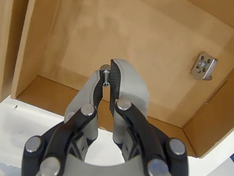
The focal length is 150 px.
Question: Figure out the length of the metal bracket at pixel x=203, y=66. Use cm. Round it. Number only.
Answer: 4

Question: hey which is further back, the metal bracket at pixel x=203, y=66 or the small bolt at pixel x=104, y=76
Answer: metal bracket

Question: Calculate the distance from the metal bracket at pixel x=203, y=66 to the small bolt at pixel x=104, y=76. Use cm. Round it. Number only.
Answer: 18

